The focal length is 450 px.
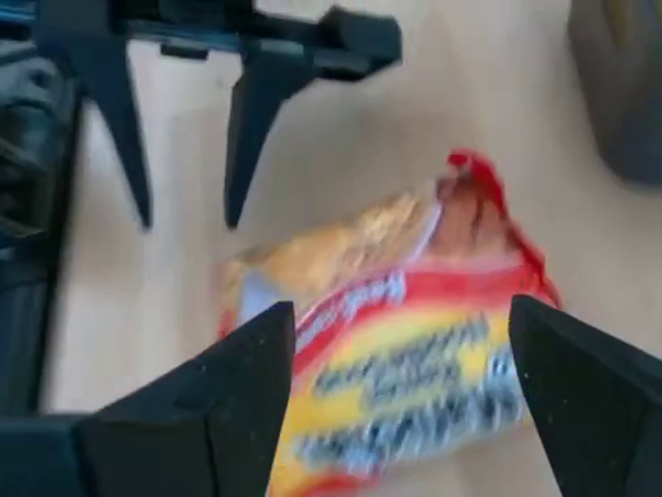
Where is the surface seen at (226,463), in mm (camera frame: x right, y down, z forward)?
(-15, 31, 66)

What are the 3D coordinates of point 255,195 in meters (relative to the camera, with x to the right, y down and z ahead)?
(-0.039, -0.028, 0.237)

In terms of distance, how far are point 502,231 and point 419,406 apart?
0.240 feet

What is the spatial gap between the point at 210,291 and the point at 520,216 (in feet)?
0.498

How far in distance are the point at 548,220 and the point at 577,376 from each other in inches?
5.37

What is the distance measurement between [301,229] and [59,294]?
0.135 meters

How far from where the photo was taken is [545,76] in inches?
8.91

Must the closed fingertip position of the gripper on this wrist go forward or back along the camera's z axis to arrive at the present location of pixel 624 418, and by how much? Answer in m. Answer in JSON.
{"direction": "back", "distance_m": 0.043}

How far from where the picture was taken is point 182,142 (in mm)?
263

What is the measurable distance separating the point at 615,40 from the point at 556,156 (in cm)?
5.3

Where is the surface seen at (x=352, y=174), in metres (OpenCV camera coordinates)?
(0.011, -0.038, 0.229)

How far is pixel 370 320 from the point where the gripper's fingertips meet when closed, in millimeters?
57

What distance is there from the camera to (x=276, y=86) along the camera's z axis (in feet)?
0.609

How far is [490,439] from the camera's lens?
0.547 feet

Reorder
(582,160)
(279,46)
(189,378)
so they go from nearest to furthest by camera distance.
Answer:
(189,378) < (279,46) < (582,160)

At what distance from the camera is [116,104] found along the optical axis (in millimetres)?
170

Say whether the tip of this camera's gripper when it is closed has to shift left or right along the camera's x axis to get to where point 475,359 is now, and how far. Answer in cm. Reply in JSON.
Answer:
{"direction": "right", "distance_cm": 3.4}

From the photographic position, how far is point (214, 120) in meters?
0.265

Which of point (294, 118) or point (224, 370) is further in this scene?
point (294, 118)

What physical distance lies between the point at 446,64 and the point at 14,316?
265mm

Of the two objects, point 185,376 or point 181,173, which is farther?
point 181,173

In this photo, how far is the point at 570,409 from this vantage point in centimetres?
7.9

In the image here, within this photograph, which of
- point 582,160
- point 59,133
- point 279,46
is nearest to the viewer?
point 279,46

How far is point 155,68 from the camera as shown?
29.4cm

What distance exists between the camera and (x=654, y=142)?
165 mm

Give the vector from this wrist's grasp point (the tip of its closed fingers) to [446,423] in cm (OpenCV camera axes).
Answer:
(2.3, 4.1, 4.2)

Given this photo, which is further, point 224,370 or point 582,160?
point 582,160
